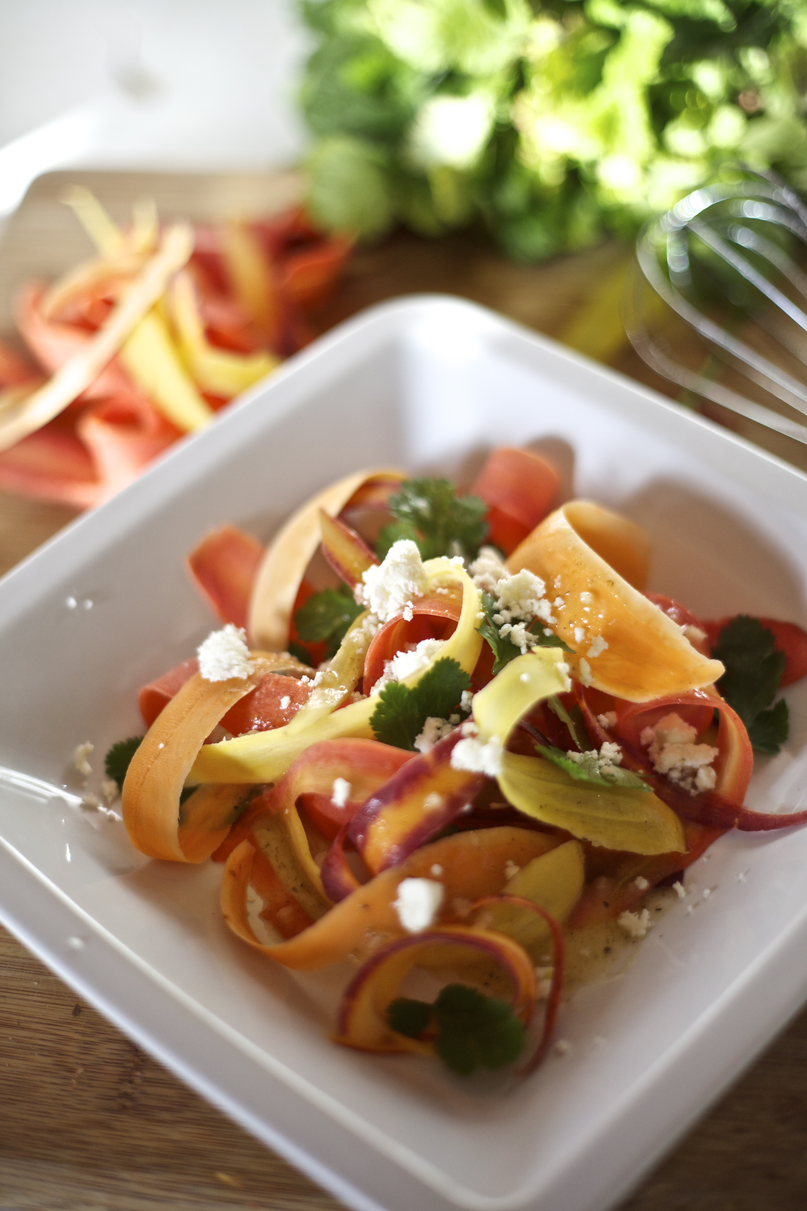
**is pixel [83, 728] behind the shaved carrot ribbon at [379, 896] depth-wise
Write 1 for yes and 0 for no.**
1

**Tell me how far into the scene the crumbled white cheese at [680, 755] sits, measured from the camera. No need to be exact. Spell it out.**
thirty-two centimetres

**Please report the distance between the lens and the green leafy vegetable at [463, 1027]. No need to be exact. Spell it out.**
twenty-eight centimetres

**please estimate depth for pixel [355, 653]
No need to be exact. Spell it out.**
thirty-three centimetres

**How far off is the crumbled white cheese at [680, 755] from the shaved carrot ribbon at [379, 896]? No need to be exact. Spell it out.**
eight centimetres

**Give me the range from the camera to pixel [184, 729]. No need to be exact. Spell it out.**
thirty-two centimetres

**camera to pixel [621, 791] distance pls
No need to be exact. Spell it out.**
thirty-one centimetres

